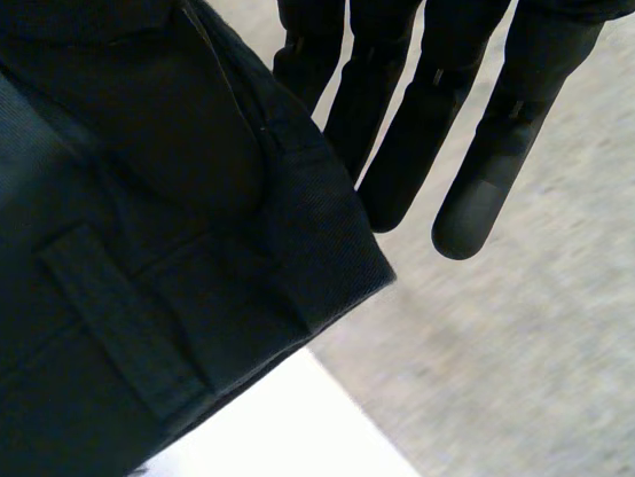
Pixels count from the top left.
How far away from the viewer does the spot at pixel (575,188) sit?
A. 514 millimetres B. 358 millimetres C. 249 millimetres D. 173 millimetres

A

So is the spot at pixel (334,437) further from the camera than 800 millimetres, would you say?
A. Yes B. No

B

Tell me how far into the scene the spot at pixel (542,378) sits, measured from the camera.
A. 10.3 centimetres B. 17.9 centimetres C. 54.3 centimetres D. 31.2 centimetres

C

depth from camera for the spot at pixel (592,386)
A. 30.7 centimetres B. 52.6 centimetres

B

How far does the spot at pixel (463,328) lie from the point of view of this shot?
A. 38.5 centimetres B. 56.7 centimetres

B

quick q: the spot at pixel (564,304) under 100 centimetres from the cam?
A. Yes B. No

A

